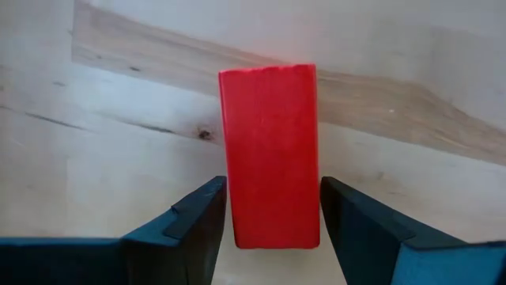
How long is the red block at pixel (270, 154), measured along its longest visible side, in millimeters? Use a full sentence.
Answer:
The length of the red block at pixel (270, 154) is about 61 mm.
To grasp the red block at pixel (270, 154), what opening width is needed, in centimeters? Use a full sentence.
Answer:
A grasp on the red block at pixel (270, 154) requires a jaw opening of about 3.0 cm.
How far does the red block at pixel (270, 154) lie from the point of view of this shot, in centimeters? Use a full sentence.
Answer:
Along the camera's viewing axis, the red block at pixel (270, 154) is 8.3 cm out.
